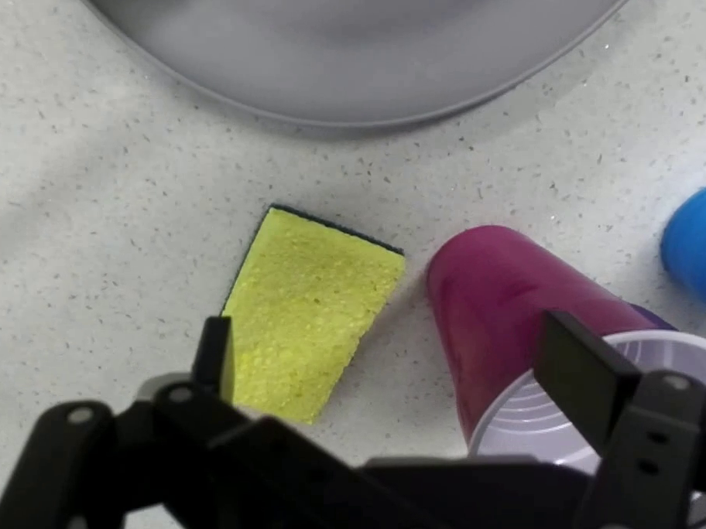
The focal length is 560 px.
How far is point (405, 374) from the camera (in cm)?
31.8
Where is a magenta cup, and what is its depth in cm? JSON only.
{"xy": [499, 279], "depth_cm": 22.6}
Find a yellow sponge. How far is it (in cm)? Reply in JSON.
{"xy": [317, 279], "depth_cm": 26.4}
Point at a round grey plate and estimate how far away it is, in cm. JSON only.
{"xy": [323, 63], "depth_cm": 22.9}
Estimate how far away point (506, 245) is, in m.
0.25
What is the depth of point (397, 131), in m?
0.25
